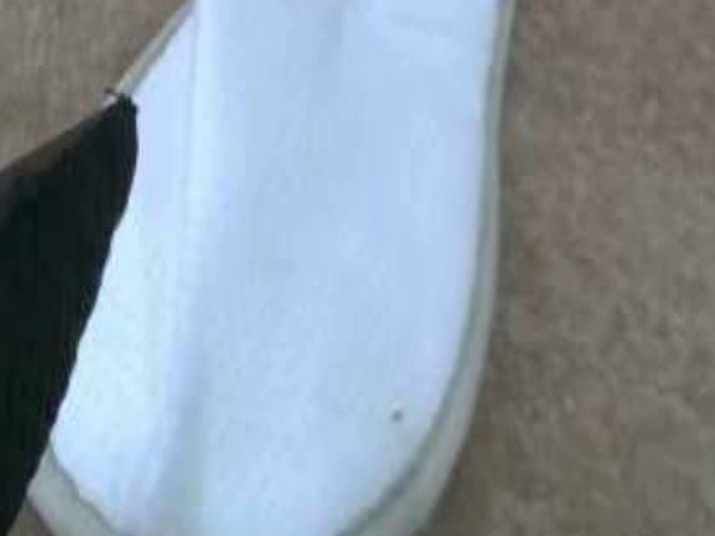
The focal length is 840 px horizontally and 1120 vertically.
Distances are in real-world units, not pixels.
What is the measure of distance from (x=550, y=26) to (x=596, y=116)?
0.106 feet

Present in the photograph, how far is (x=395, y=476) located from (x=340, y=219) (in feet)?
0.151

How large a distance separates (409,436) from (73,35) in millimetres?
140

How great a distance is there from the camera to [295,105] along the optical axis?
0.646ft

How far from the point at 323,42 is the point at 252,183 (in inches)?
1.56

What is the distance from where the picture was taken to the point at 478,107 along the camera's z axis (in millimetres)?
232

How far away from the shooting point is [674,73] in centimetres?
27.6

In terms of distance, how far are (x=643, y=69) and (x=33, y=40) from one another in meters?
0.196

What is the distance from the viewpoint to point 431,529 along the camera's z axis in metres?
0.194

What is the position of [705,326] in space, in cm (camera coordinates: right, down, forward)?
(9.9, 1.2, 22.9)

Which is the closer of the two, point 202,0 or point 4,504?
point 4,504

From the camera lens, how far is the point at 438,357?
7.41 inches

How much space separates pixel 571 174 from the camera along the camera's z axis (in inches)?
9.78

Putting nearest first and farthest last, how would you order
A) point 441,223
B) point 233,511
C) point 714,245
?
point 233,511
point 441,223
point 714,245

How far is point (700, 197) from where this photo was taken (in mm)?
252

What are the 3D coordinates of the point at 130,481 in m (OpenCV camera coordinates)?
(-0.043, 0.030, 0.165)

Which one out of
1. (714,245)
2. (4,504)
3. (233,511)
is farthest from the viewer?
(714,245)

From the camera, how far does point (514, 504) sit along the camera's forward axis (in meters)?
0.200

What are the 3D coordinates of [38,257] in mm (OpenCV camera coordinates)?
(-36, -1, 95)

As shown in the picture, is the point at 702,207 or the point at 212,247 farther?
the point at 702,207

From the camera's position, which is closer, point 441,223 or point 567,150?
point 441,223

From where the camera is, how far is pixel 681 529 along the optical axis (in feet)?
0.663

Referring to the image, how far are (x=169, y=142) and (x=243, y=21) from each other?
1.10 inches
